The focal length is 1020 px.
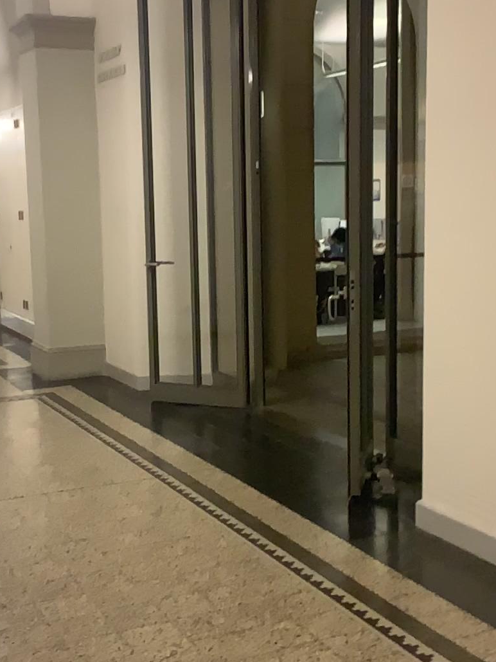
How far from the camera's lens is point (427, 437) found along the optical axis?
4.64 meters

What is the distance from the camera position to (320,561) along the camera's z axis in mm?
4314

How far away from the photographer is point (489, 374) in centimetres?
424

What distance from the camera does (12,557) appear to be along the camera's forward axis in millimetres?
4348

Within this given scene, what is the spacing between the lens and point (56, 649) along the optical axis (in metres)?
3.48

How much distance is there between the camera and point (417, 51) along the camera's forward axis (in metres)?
4.56

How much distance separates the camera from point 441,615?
3.73 meters

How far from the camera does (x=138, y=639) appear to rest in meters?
3.56
